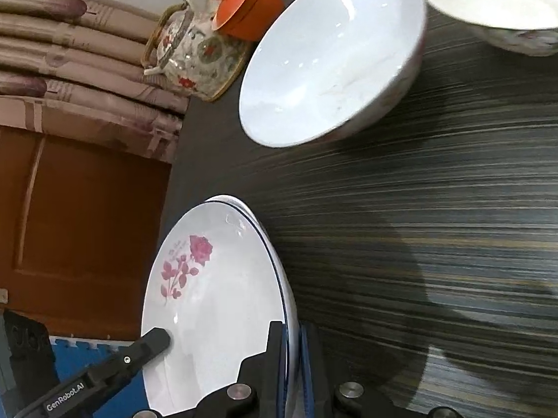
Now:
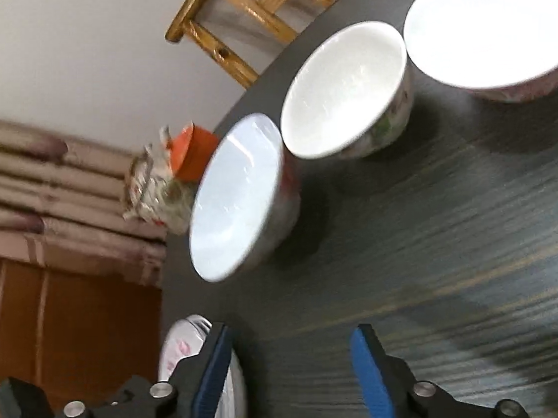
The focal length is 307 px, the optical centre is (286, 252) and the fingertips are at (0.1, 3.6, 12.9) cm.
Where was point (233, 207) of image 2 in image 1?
[311, 65]
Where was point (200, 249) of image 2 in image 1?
[252, 108]
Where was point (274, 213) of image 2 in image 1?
[405, 75]
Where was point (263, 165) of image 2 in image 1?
[367, 23]
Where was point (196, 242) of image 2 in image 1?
[249, 100]
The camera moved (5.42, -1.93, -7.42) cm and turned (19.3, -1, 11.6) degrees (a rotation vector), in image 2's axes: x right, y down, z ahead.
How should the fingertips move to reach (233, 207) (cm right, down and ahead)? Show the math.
Match in image 1: (311, 65)
Lens distortion: significant, but it mostly cancels in the depth
Without the rotation = (311, 65) rotated by (-19.3, 1, -11.6) degrees = (289, 184)
Shift in x = 289 − 233 = 56 px
Pixels from centre = 289 − 286 = 3 px
Depth = (focal length × move right − pixels from centre × move ahead) / shift = (307 × 5.42 − 3 × (-7.42)) / 56 = (1663.94 − (-22.26)) / 56 = 1686.2 / 56 = 30.1 cm
Right of the camera = (x − centre x) × depth / focal length = (233 − 286) × 30.1 / 307 = -5.2 cm
Down from the camera = (y − centre y) × depth / focal length = (207 − 252) × 30.1 / 307 = -4.4 cm
Offset = (right, down, depth) − fingertips = (-5.2, -4.4, 30.1) − (0.1, 3.6, 12.9) = (-5.3, -8.0, 17.2) cm
Between the fingers? no
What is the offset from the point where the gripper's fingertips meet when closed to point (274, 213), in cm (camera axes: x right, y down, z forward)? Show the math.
Match in image 1: (405, 75)
Lens distortion: too large to triangulate
Depth ≈ 20.5 cm
Right of the camera = (x − centre x) × depth / focal length = (274 − 286) × 20.5 / 307 = -0.8 cm
Down from the camera = (y − centre y) × depth / focal length = (213 − 252) × 20.5 / 307 = -2.6 cm
Offset = (right, down, depth) − fingertips = (-0.8, -2.6, 20.5) − (0.1, 3.6, 12.9) = (-0.9, -6.2, 7.6) cm
Between the fingers? no
